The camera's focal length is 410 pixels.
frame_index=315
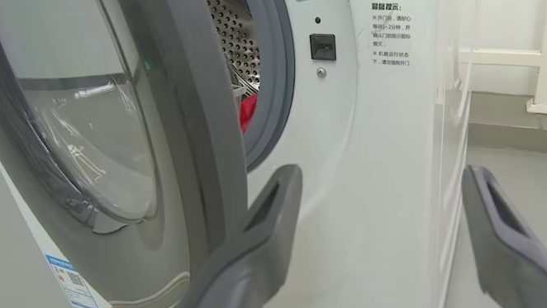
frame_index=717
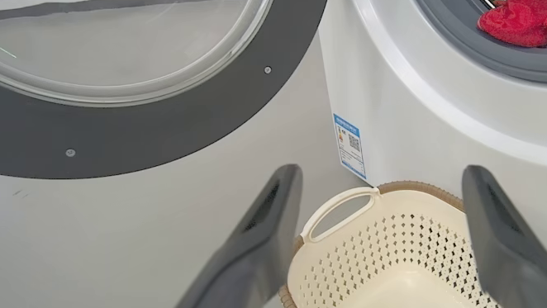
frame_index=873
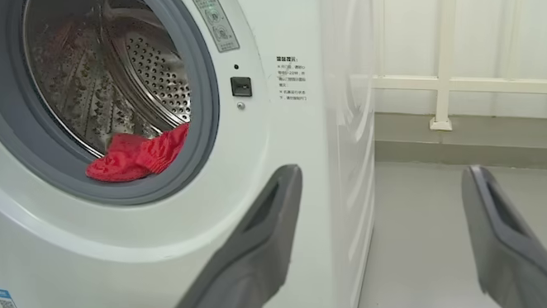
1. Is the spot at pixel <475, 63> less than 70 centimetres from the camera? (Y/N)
N.
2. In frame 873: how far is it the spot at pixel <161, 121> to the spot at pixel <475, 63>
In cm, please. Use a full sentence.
The straight-line distance between the spot at pixel <161, 121> and the spot at pixel <475, 63> is 89.7 centimetres.
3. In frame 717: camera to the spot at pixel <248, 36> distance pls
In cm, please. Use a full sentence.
The photo places the spot at pixel <248, 36> at a depth of 44.0 centimetres.
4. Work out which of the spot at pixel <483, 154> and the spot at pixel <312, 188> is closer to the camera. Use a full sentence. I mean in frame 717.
Of the spot at pixel <312, 188> and the spot at pixel <483, 154>, the one nearer the lens is the spot at pixel <483, 154>.
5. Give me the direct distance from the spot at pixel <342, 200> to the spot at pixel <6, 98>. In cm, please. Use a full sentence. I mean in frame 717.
Going straight from the spot at pixel <342, 200> to the spot at pixel <6, 98> covers 32.8 centimetres.
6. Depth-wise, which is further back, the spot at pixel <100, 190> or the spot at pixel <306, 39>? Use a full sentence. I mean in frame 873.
Checking the spot at pixel <100, 190> against the spot at pixel <306, 39>, the farther from the camera turns out to be the spot at pixel <100, 190>.
